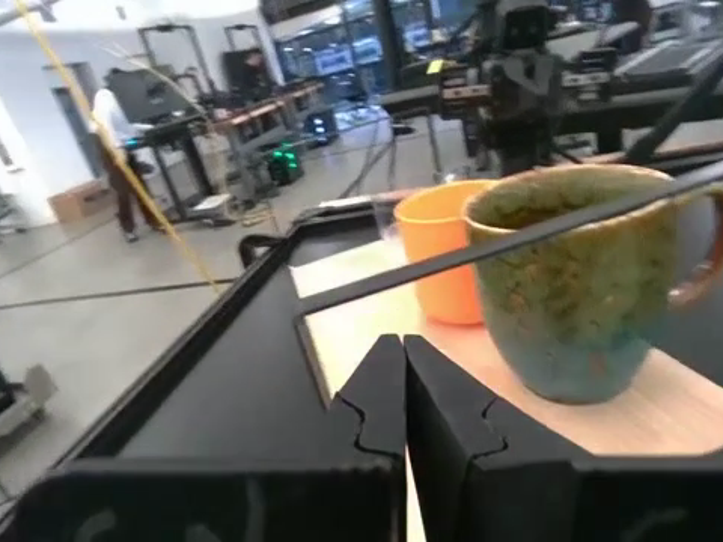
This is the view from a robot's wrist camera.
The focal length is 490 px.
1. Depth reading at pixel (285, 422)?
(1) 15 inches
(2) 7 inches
(1)
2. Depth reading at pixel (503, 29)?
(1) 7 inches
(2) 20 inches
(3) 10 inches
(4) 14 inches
(2)
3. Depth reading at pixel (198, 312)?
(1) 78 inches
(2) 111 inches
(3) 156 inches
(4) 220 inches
(2)
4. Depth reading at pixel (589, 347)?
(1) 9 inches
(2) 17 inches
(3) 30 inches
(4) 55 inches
(1)
